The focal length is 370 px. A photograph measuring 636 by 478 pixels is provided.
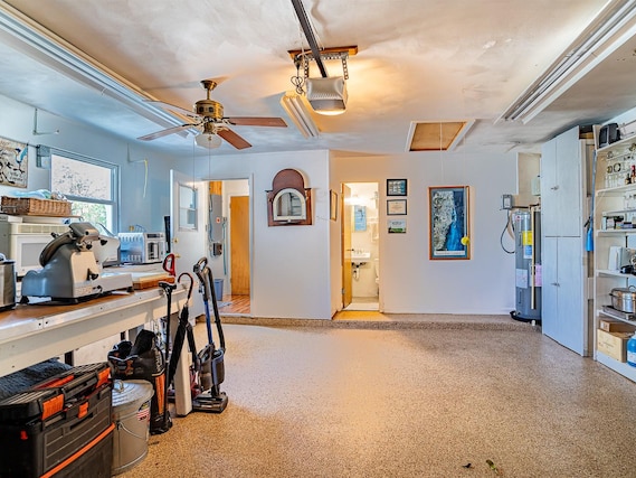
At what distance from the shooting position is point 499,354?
3.82 metres

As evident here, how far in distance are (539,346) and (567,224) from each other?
1382 mm

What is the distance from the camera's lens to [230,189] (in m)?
7.42

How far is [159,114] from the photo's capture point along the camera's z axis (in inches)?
140

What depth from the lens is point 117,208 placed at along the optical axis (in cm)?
468

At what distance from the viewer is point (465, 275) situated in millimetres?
5413

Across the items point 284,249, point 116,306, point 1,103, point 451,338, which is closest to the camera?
point 116,306

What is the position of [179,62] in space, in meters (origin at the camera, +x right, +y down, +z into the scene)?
(-0.97, -1.24, 2.64)

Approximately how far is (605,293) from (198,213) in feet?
16.3

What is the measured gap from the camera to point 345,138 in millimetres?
4576

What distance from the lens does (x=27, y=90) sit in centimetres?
320

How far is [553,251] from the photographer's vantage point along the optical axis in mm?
4174

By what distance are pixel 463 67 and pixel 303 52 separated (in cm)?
118

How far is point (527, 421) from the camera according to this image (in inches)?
95.5

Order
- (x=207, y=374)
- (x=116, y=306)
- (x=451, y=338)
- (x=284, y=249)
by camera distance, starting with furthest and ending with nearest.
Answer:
(x=284, y=249), (x=451, y=338), (x=207, y=374), (x=116, y=306)

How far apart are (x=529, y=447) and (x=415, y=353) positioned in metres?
1.79

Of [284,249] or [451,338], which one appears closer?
[451,338]

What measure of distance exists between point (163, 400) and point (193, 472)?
59 centimetres

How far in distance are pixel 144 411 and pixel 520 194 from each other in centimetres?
532

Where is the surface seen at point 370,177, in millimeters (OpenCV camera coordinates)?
(807, -937, 5615)

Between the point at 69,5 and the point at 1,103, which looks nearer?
the point at 69,5

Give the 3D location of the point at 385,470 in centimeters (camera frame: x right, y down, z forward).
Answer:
(36, 124, 197)
